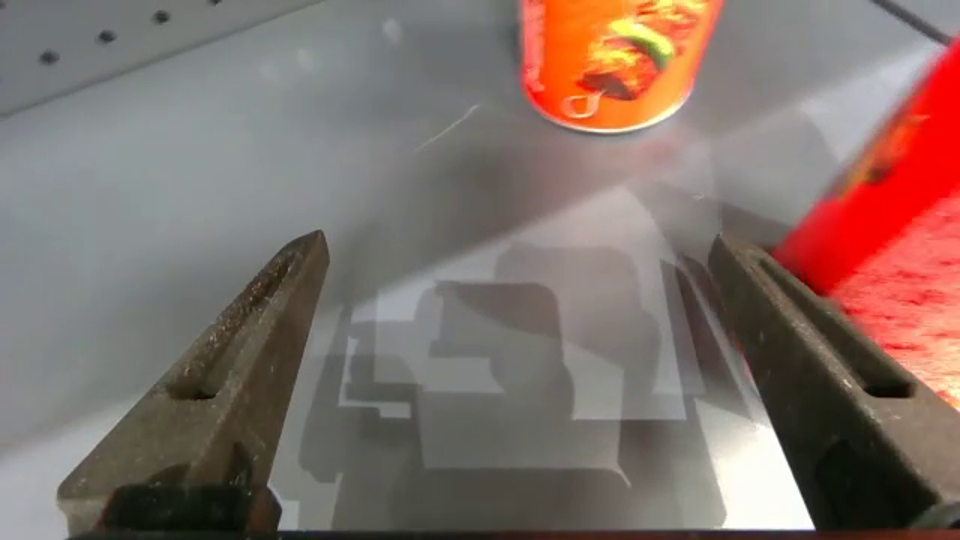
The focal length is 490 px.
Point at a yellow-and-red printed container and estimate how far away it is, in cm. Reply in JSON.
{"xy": [611, 50], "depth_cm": 14.9}
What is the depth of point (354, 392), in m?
0.144
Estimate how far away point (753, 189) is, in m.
0.171
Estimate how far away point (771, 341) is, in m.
0.097
